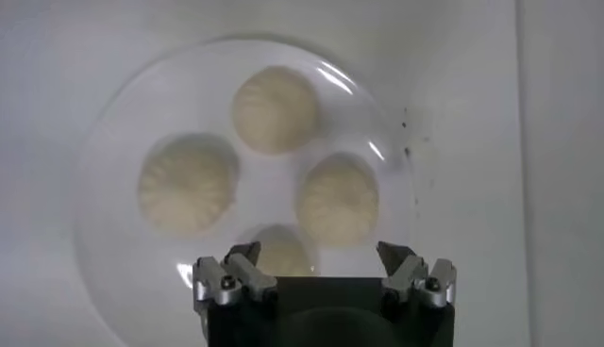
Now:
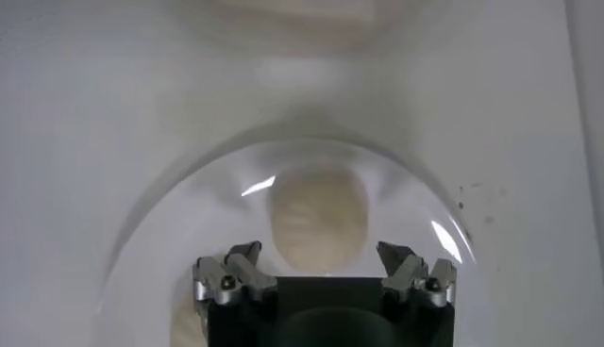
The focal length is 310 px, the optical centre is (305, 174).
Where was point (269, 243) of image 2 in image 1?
[221, 124]
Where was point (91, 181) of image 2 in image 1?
[67, 54]
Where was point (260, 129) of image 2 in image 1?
[223, 28]
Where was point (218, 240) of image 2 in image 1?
[176, 116]
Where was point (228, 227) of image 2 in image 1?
[185, 105]
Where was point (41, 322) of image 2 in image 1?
[15, 169]
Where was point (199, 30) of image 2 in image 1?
out of view
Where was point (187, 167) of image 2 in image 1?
[154, 53]
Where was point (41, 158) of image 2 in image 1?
[23, 29]
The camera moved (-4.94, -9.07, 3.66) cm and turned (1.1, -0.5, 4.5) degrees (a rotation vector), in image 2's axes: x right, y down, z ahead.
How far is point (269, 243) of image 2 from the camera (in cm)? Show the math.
In image 1: (221, 124)
Lens distortion: small
Without the rotation = (221, 124) rotated by (-1.1, 0.5, -4.5) degrees = (221, 137)
Parallax in y = 137 - 243 = -106 px
Pixels from centre = 137 - 174 = -37 px
Depth = (focal length * move down - pixels from centre * move ahead) / parallax = (310 * (-9.07) - (-37) * 3.66) / (-106) = (-2811.7 - (-135.42)) / (-106) = -2676.28 / (-106) = 25.2 cm
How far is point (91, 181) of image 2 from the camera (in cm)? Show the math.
In image 1: (67, 54)
Lens distortion: small
Without the rotation = (67, 54) rotated by (-1.1, 0.5, -4.5) degrees = (65, 80)
Parallax in y = 80 - 181 = -101 px
Pixels from centre = 80 - 174 = -94 px
Depth = (focal length * move down - pixels from centre * move ahead) / parallax = (310 * (-9.07) - (-94) * 3.66) / (-101) = (-2811.7 - (-344.04)) / (-101) = -2467.66 / (-101) = 24.4 cm
